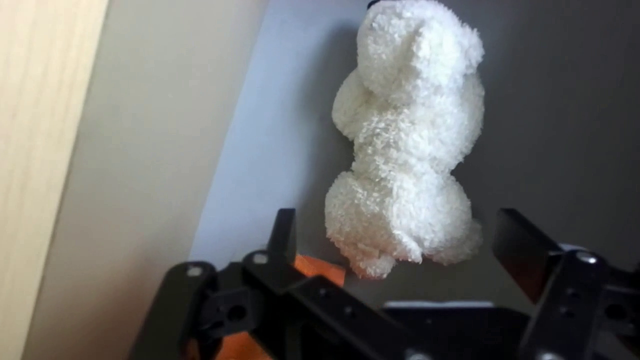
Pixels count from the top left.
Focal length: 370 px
Looking at this photo, what's the depth of the surface at (494, 83) in cm? Number only.
Answer:
27.6
Which object lies further away from the lens, the surface at (85, 232) or the surface at (220, 20)?
Answer:
surface at (220, 20)
Checking: how far is the surface at (75, 90) from my camera right now in cm? Number only.
Answer:
10.6
How long would a straight line from the surface at (75, 90) to the surface at (494, 83) be in cm? Number only.
Answer:
26.7
